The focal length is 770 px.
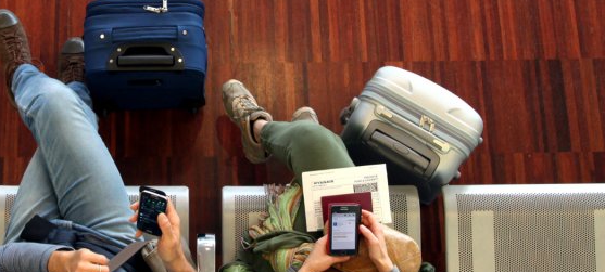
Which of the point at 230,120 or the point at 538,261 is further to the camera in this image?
the point at 230,120

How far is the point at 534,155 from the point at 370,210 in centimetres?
97

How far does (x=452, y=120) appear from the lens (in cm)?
231

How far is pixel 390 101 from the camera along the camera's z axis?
2.34m

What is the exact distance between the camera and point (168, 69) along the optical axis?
234 centimetres

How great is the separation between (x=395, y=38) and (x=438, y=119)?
0.63m

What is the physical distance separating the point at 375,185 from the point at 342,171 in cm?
10

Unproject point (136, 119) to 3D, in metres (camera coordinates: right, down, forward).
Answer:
(-0.59, -0.06, 2.72)

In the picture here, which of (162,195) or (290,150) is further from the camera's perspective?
(290,150)

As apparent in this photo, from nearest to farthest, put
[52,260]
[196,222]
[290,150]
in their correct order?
[52,260] < [290,150] < [196,222]

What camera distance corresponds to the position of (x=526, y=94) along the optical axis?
9.30 ft

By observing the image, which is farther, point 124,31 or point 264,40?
point 264,40

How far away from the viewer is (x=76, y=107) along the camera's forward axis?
2.22m

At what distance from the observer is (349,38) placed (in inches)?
112

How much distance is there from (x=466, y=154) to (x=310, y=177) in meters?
0.53

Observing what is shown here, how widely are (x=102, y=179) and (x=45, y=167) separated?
20 centimetres

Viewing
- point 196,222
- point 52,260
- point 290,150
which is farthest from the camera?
point 196,222

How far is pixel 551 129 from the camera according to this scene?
2.81m

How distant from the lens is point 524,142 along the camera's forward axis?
9.20 ft

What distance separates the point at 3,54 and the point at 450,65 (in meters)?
1.57

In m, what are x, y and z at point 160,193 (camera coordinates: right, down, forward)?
(-0.34, 0.14, 1.82)

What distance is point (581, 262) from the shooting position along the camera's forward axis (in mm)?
2323

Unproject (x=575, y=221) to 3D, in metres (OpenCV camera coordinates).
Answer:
(0.81, 0.26, 2.31)
